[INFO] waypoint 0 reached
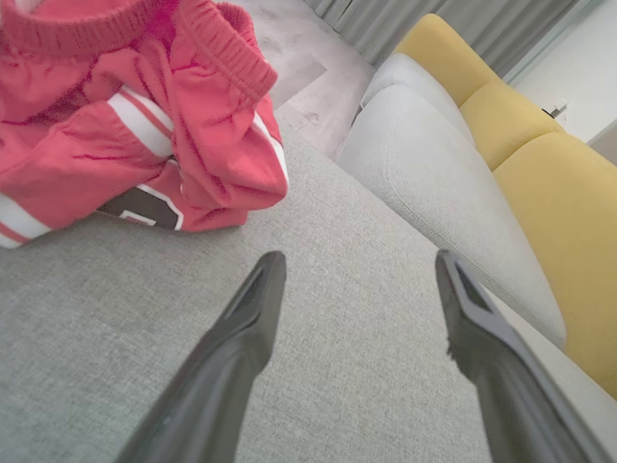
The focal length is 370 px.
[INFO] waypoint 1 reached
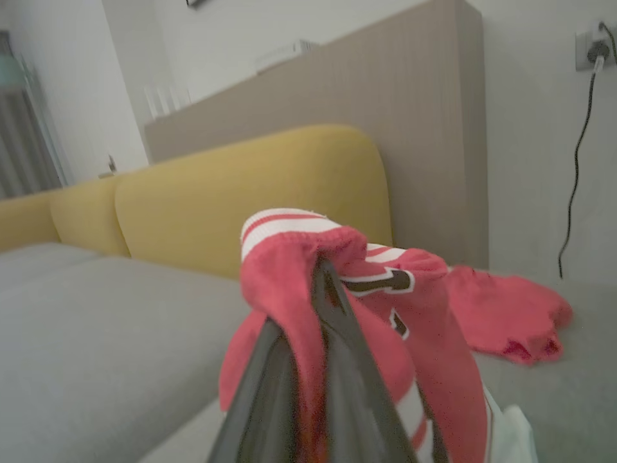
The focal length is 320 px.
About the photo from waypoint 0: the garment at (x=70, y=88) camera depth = 179 mm.
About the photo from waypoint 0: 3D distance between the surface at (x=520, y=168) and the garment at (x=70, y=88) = 1587 mm.
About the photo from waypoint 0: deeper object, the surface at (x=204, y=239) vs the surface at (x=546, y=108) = The surface at (x=546, y=108).
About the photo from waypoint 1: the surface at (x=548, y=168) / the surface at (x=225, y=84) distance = 1348 mm.
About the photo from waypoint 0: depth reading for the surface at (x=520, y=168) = 1421 mm.
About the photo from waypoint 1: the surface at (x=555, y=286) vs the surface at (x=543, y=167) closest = The surface at (x=555, y=286).
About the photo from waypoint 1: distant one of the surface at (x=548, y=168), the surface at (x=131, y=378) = The surface at (x=548, y=168).
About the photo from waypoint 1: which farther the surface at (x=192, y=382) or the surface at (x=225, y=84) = The surface at (x=225, y=84).
